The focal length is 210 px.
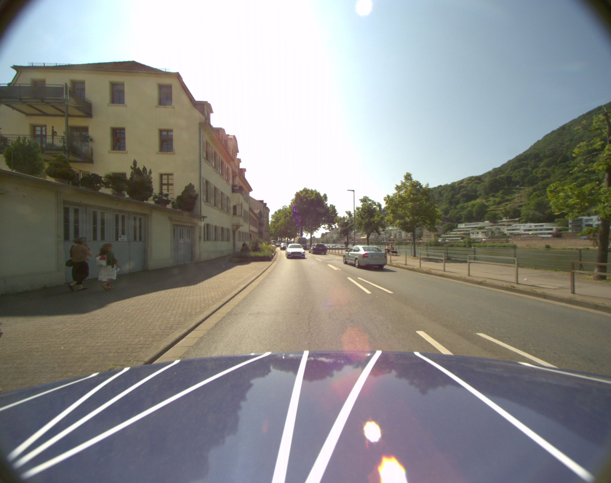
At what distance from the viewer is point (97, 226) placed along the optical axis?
9413mm

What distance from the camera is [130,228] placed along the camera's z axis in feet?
36.4

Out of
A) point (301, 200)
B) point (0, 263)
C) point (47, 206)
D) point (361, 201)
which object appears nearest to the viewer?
point (0, 263)

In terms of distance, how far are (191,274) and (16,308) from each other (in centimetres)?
600

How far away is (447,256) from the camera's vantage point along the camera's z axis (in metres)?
17.1

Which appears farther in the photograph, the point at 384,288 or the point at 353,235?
the point at 353,235

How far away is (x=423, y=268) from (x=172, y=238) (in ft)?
55.0

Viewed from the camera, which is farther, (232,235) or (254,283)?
(232,235)

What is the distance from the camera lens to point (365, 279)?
1052 cm

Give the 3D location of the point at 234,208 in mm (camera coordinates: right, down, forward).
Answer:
(-9666, -4801, 28858)

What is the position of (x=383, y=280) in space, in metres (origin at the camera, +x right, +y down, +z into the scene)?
(3.78, 1.78, 10.54)

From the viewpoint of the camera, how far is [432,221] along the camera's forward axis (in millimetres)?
18608

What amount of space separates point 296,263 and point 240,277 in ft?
24.1

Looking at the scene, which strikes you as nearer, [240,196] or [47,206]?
[47,206]

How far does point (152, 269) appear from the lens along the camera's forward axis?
1218 cm

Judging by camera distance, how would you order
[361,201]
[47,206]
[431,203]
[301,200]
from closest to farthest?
[47,206]
[431,203]
[361,201]
[301,200]

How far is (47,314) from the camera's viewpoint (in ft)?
17.3

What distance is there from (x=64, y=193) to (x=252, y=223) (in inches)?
1429

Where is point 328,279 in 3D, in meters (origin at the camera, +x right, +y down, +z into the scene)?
(1.02, 1.71, 10.23)

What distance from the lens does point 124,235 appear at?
35.2ft

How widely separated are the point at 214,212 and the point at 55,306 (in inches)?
611

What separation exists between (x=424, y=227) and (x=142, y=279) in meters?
21.2

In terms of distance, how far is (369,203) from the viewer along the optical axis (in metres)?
32.5
